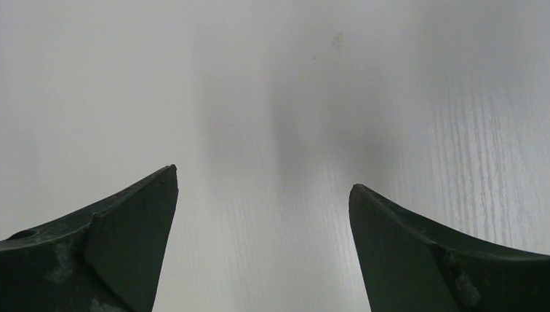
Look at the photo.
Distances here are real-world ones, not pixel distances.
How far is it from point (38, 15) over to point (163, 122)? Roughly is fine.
21 cm

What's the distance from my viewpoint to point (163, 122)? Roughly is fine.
30 cm

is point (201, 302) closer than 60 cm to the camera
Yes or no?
Yes

